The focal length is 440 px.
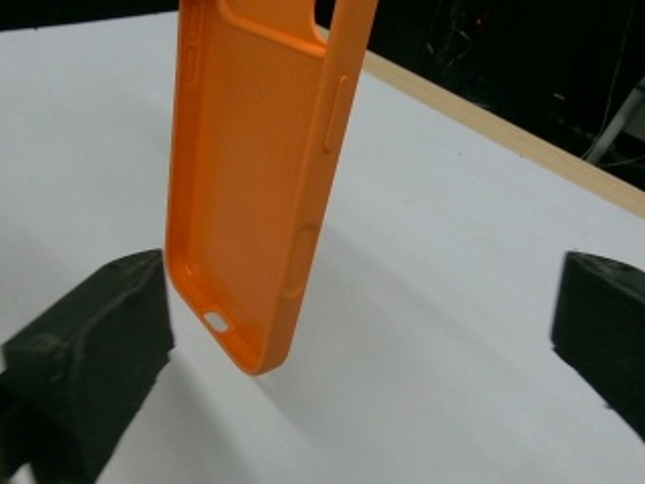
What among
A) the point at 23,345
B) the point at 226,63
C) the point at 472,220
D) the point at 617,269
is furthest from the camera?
the point at 472,220

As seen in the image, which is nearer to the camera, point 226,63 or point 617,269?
point 617,269

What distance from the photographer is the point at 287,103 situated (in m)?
0.126

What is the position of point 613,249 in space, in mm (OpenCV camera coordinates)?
(208, 5, 311)

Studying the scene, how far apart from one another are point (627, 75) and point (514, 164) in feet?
4.907

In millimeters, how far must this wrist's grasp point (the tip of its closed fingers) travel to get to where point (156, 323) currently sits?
51

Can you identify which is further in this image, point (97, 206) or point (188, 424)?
point (97, 206)

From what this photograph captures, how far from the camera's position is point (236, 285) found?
0.541 feet

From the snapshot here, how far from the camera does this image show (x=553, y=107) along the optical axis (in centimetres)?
172.2

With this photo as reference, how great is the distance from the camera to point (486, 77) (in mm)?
1861

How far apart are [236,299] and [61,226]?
0.472ft

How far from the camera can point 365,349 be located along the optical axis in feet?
0.727

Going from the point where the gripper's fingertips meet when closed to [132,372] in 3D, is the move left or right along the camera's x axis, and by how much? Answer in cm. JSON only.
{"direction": "left", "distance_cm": 4.0}

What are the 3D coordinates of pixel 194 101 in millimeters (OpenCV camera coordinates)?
(-46, -51, 158)

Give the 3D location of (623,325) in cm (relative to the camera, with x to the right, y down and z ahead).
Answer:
(5.2, 1.4, 7.5)

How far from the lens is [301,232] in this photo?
0.411 feet

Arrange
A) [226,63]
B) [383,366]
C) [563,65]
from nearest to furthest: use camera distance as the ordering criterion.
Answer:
[226,63]
[383,366]
[563,65]

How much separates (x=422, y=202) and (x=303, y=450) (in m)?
0.195

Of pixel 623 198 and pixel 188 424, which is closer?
pixel 188 424

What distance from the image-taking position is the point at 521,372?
0.742 feet

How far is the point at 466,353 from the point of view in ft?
0.751

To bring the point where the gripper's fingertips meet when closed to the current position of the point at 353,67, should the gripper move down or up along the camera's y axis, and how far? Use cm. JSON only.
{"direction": "up", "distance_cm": 4.9}

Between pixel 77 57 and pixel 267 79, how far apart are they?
34.9 centimetres

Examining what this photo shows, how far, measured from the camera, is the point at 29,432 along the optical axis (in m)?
0.058

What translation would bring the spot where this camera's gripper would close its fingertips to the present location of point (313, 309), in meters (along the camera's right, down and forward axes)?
(-0.013, 0.030, 0.122)

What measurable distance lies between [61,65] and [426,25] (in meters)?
1.423

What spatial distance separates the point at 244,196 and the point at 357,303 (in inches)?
4.48
